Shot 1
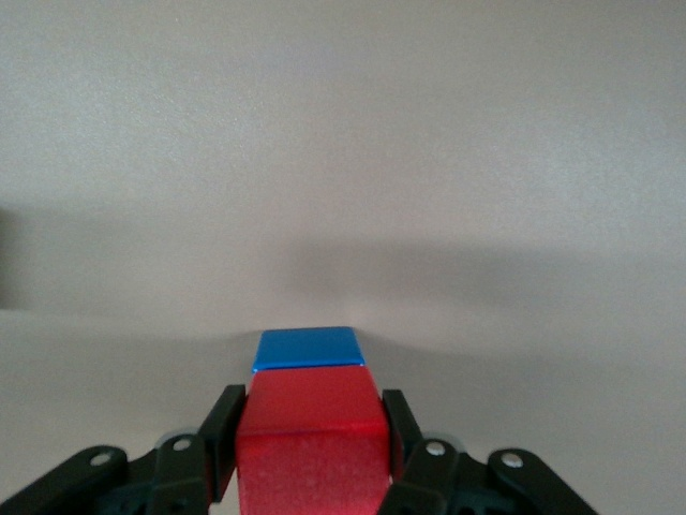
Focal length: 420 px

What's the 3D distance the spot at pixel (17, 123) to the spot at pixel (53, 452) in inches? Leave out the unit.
6.9
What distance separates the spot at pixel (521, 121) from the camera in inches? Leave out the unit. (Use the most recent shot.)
8.6
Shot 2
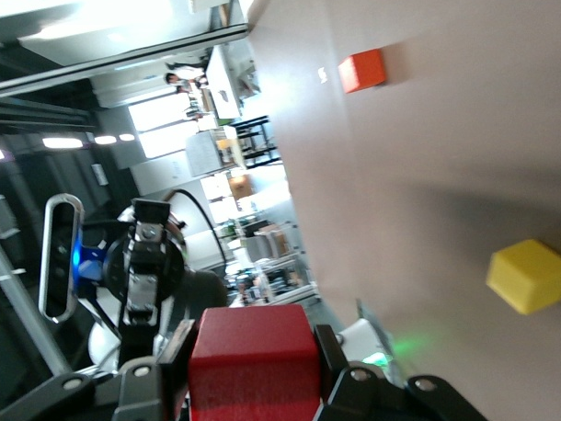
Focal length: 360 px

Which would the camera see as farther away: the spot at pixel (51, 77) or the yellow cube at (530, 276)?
spot at pixel (51, 77)
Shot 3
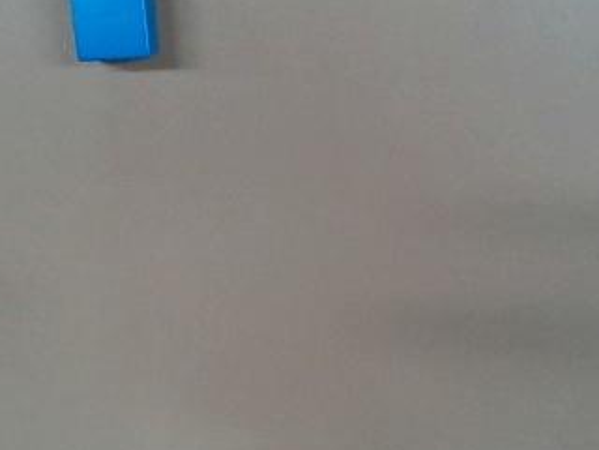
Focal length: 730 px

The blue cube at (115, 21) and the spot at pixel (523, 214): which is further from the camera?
spot at pixel (523, 214)
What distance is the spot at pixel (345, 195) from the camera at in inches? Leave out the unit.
22.4
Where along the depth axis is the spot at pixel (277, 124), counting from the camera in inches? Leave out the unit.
21.7
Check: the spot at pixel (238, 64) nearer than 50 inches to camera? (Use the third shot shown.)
yes
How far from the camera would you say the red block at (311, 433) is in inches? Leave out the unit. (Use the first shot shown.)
5.2
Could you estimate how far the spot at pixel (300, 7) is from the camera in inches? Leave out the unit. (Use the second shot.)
31.8
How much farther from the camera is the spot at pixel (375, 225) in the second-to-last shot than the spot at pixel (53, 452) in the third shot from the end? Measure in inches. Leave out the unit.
21.9
